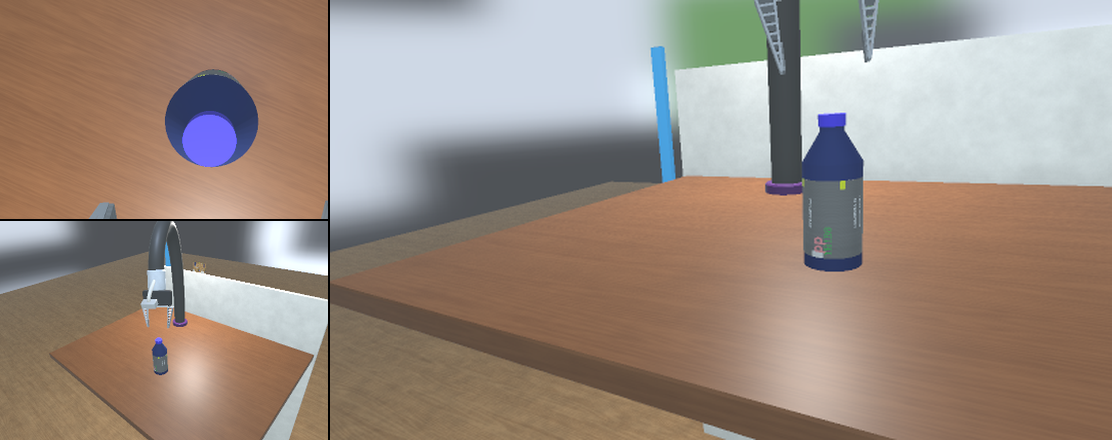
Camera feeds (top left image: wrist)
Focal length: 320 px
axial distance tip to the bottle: 5.5 centimeters
